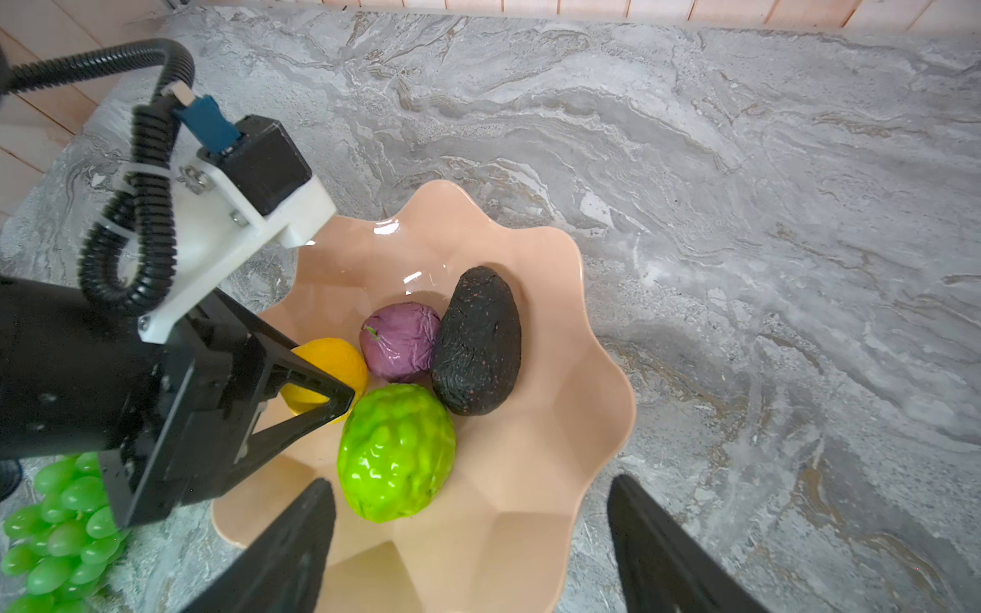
In the photo, is the peach-pink fruit bowl at (530, 478) right or left of the yellow lemon?
right
To widen the gripper's gap from the purple bumpy fruit at (400, 343), is a move to the left or to the right needed?
right
Does a move to the right take the gripper toward the bumpy lime-green fruit at (395, 451)? Write 1 for yes and 0 for no.
0
quick one: in the image, would the bumpy lime-green fruit at (395, 451) go down or up to get to the purple bumpy fruit at (400, 343)?
up
To get the yellow lemon onto the peach-pink fruit bowl at (530, 478), is the required image direction down or up?
down
